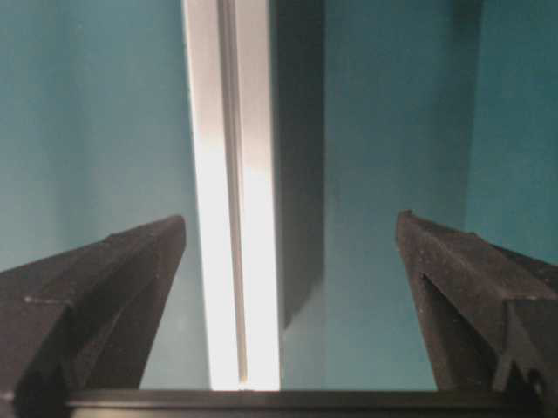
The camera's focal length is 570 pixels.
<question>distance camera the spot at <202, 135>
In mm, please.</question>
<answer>226 mm</answer>
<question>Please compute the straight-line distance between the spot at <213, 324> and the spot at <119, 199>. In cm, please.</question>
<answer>7.7 cm</answer>
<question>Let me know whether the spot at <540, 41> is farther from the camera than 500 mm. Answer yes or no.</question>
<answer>no</answer>
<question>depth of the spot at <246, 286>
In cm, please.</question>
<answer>25.2 cm</answer>
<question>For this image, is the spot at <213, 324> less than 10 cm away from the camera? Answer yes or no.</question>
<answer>no</answer>
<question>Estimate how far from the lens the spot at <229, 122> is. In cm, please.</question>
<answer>22.7 cm</answer>
